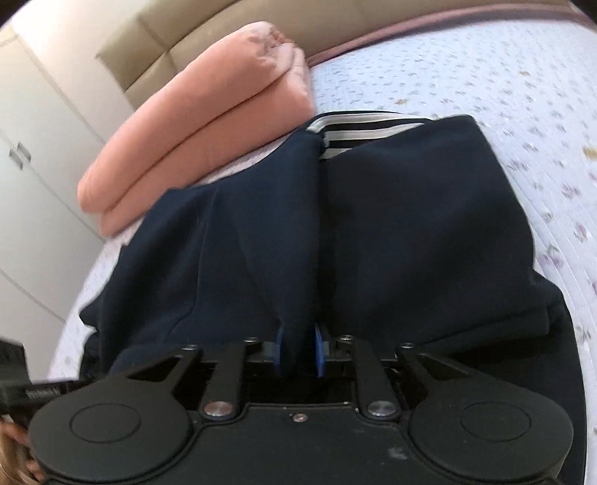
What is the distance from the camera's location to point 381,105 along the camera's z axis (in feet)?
1.064

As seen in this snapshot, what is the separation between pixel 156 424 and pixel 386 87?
469 mm

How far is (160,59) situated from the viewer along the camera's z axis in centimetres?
70.9

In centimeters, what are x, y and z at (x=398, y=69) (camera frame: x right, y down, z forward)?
(17.3, -35.3, 39.3)

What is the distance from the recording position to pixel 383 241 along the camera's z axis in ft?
0.510

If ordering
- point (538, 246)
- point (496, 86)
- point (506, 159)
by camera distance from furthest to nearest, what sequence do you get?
point (496, 86)
point (506, 159)
point (538, 246)

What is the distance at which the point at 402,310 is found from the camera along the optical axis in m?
0.134

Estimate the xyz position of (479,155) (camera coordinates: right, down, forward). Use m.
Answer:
(0.122, -0.075, 0.154)

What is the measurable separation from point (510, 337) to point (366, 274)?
8.5 cm

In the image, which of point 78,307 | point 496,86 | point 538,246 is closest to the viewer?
point 538,246

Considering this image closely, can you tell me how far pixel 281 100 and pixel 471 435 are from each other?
1.576ft

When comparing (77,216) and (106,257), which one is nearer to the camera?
(106,257)

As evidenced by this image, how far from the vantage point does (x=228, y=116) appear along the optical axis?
1.393 ft

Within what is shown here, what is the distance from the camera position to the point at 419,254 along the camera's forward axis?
13.8 centimetres

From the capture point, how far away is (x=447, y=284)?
129 mm

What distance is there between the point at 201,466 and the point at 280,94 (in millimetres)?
481

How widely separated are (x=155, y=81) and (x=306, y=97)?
773 mm

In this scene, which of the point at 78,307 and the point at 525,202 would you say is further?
the point at 78,307

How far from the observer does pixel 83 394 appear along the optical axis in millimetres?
51

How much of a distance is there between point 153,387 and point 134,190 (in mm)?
597

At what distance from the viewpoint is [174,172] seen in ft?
1.589

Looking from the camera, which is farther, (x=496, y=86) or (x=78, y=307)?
(x=78, y=307)

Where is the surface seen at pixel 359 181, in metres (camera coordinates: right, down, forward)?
(0.039, -0.056, 0.180)
